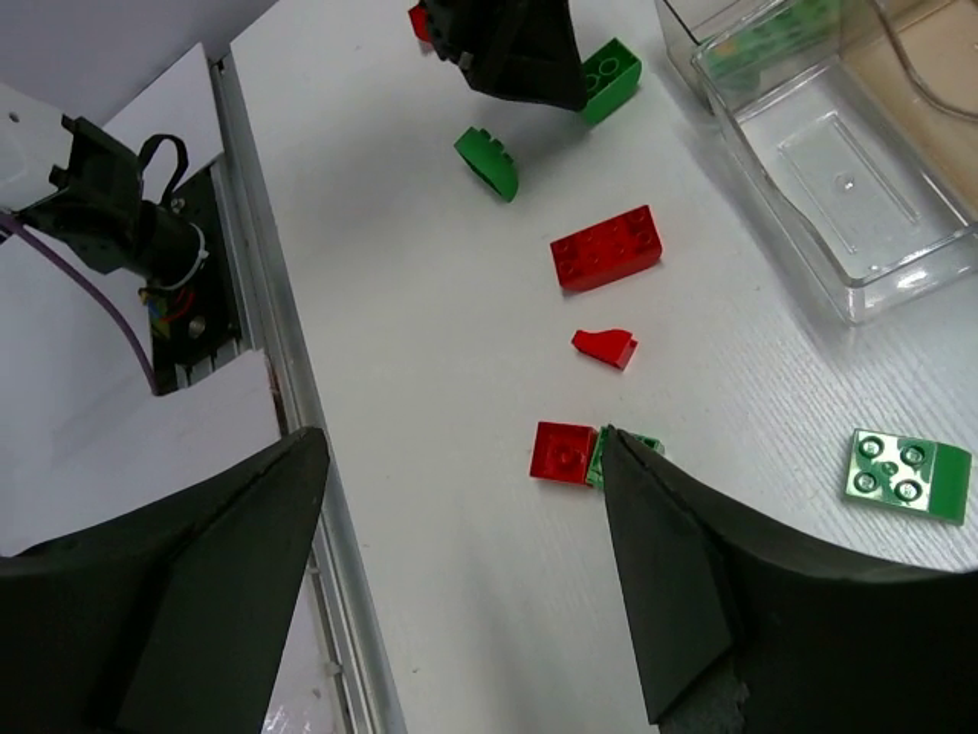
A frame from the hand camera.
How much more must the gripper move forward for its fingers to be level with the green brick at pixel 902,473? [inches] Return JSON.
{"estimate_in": 2.0}
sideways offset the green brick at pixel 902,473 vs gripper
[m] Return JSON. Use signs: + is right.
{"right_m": 0.189}
